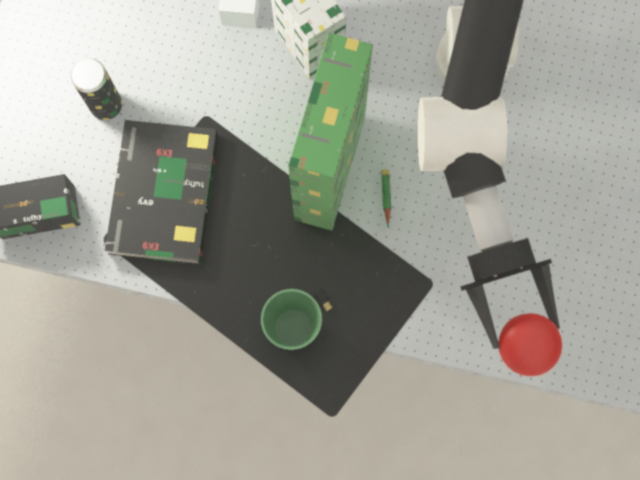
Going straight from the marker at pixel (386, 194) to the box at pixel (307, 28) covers 0.9 ft.
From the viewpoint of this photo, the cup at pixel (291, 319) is 5.3 ft away.
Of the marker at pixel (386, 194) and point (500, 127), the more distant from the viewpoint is the marker at pixel (386, 194).
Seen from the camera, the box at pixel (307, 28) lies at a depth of 5.1 ft.
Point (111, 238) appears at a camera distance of 5.4 ft.
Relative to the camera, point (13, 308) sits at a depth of 7.6 ft.
